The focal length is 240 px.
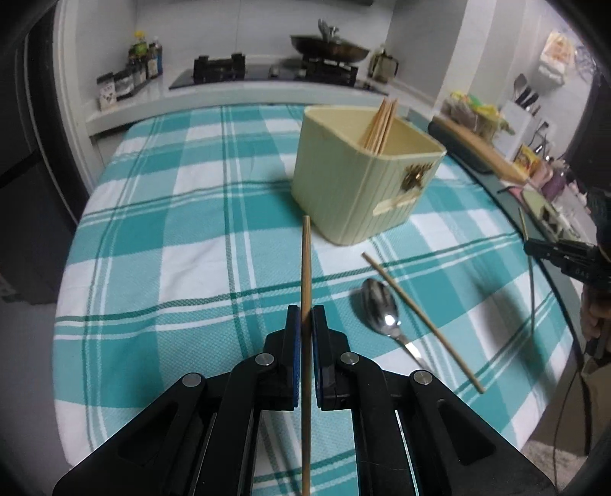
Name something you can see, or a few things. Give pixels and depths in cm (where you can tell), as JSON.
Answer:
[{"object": "checked tablecloth", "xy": [190, 244], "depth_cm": 24.7}, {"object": "steel spoon", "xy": [378, 301], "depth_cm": 21.5}, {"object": "dark cabinet", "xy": [30, 153]}, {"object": "cream utensil holder", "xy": [362, 187], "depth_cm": 21.0}, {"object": "wooden chopstick", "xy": [305, 260], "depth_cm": 14.7}, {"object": "pan", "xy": [329, 45]}]

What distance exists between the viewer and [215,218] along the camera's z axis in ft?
0.91

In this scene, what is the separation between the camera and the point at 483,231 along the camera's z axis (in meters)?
0.36

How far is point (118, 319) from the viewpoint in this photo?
0.582 ft

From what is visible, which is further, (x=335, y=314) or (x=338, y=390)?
(x=335, y=314)

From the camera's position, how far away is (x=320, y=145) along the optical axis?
0.23 metres

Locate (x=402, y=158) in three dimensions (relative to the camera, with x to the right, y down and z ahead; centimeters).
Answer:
(9.2, -8.7, 19.4)

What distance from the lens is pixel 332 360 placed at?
7.2 centimetres

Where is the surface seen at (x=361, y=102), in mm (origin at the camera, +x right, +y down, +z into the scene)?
(180, -464, 608)

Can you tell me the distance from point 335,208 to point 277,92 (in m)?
0.48

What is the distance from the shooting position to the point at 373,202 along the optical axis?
22.8cm

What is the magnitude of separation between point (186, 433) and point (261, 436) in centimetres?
14.7

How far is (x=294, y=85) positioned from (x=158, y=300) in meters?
0.66

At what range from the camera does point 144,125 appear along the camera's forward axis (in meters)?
0.42

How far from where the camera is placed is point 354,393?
6.1 centimetres

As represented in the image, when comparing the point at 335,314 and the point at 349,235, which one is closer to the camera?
the point at 335,314

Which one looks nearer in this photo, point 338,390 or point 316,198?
point 338,390

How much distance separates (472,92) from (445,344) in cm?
114.0
